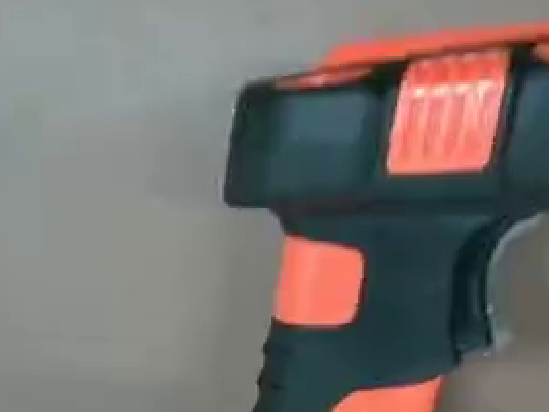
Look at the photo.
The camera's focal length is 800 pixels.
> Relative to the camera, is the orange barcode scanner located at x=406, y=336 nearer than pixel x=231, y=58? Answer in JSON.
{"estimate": true}
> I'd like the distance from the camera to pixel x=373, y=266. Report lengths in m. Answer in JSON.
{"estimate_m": 0.171}
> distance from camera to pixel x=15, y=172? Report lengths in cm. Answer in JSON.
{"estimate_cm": 23.6}
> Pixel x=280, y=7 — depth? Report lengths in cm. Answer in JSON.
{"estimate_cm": 21.8}
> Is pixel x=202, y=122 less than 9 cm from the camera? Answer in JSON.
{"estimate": false}
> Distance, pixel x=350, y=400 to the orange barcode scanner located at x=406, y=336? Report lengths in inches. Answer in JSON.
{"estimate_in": 0.8}
